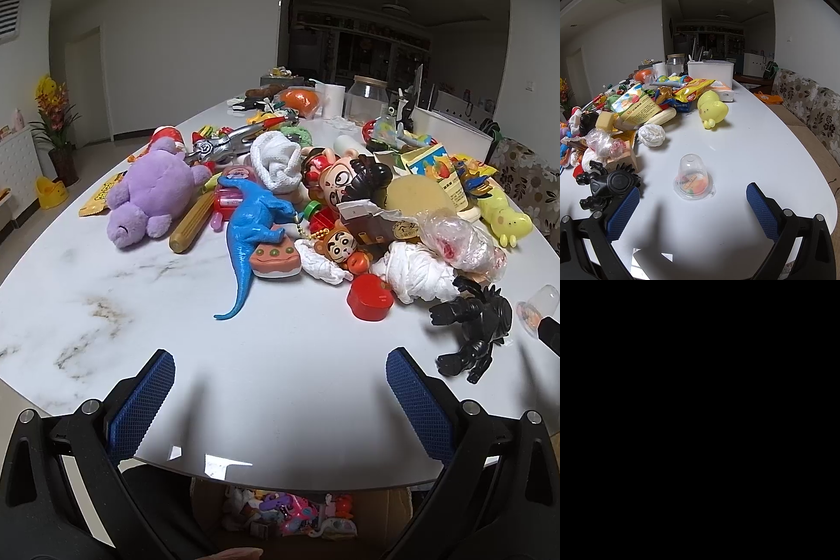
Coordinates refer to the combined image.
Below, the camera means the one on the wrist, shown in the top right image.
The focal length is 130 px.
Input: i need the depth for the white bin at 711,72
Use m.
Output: about 0.414 m
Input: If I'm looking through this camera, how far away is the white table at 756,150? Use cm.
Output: about 20.5 cm
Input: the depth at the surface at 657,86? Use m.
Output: about 0.334 m
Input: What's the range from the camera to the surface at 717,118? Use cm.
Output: about 23.3 cm
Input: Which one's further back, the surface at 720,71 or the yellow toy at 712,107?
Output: the surface at 720,71
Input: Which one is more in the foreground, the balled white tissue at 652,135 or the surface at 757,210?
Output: the surface at 757,210
